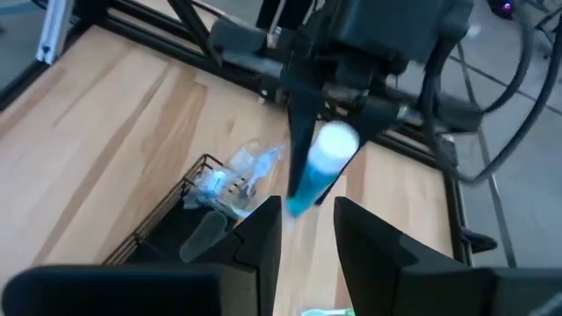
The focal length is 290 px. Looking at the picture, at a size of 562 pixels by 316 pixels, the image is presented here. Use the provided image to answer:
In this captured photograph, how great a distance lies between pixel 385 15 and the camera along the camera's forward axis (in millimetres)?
132

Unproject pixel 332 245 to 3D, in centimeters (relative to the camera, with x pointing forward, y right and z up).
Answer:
(43.6, 7.9, -13.2)

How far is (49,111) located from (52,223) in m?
0.159

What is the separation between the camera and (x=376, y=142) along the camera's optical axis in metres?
0.579

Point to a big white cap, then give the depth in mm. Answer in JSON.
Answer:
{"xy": [320, 167], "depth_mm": 167}

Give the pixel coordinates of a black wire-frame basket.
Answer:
(176, 220)

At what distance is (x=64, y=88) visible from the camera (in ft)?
1.336

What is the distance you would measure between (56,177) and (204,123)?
20.6 cm

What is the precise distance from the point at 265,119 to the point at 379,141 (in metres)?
0.241

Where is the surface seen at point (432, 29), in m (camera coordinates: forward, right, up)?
(0.131, 0.070, 0.060)

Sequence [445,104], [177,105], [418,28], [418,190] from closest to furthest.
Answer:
[418,28]
[445,104]
[177,105]
[418,190]

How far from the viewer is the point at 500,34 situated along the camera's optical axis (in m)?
3.573

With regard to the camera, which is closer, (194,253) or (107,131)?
(194,253)

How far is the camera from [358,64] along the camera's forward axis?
174mm

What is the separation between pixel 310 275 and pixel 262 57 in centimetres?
32.2

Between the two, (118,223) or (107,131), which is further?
(107,131)

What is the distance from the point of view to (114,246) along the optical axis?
1.105 feet

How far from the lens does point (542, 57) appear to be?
11.785 ft

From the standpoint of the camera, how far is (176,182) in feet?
1.311
